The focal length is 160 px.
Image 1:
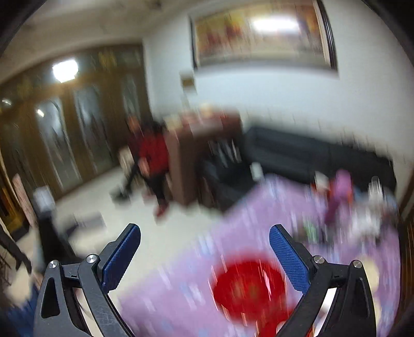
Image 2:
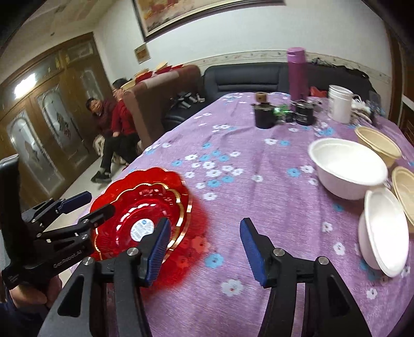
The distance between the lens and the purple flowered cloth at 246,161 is 0.3 m.
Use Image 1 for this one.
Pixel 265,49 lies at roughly 1.2 m from the camera.
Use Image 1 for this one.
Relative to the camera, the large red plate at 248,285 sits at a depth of 0.4 m.
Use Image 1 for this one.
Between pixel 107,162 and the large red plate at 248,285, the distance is 3.1 m.
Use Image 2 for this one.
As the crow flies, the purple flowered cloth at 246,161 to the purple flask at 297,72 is 0.3 m.
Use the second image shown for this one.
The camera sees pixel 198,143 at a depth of 0.4 m.
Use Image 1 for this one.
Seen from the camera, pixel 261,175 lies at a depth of 1.5 m.
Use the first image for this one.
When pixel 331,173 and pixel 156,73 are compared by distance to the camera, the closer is pixel 331,173.
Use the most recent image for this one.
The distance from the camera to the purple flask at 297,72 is 0.3 m.
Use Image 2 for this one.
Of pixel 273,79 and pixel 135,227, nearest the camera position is pixel 135,227.
